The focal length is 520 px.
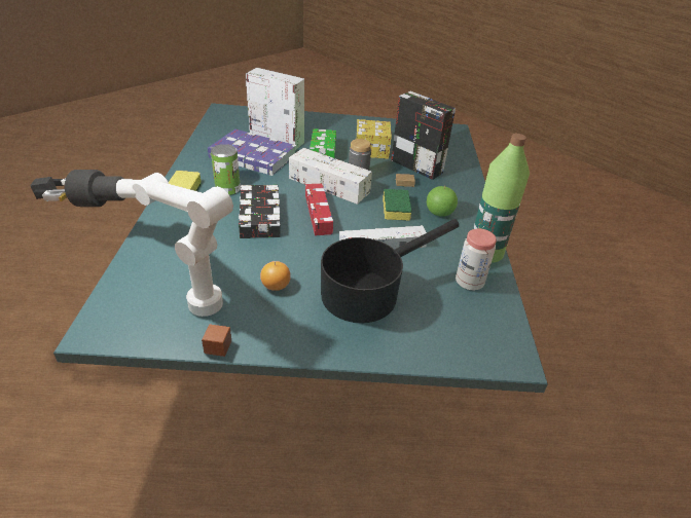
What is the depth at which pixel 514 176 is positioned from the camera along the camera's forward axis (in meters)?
1.09

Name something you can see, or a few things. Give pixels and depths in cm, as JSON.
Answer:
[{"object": "can", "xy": [225, 168], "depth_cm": 134.3}, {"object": "box", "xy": [259, 212], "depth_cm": 127.9}, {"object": "jar", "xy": [475, 259], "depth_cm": 109.5}]

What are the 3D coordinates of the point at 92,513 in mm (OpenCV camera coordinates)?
(-701, 705, 1466)

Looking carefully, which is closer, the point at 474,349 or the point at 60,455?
the point at 474,349

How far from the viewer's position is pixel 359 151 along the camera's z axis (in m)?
1.42

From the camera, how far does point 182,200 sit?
93.9 centimetres

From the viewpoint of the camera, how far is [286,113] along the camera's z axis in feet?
5.09

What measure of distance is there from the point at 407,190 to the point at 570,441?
1030 millimetres

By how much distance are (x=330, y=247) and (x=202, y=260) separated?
0.876 feet

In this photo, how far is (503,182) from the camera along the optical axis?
3.612 ft

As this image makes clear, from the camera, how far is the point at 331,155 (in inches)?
60.54

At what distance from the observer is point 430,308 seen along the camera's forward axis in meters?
1.10

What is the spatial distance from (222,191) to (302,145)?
2.631ft

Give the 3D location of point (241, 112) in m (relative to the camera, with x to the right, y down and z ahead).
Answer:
(-0.360, -0.508, 1.809)

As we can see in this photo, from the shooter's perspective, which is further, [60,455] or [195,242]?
[60,455]

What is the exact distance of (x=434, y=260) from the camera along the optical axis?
1.23m

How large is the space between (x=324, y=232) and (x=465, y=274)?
36.5 cm

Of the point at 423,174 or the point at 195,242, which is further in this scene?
the point at 423,174
